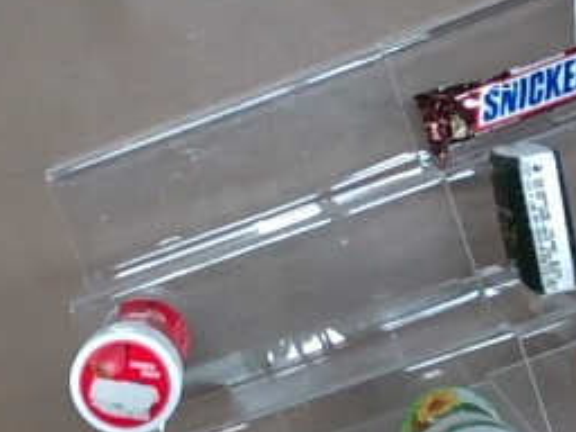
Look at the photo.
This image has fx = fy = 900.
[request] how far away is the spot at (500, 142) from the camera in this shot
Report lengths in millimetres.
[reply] Close to 512 mm.
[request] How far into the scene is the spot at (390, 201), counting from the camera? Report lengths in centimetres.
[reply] Maybe 56.7 cm.
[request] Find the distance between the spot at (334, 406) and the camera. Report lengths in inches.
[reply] The depth is 23.0 in.
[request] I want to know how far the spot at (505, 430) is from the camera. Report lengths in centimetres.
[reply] 36.8 cm, roughly.
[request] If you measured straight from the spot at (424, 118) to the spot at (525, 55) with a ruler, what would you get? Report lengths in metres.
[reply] About 0.101 m.
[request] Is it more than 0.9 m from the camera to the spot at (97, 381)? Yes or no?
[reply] No
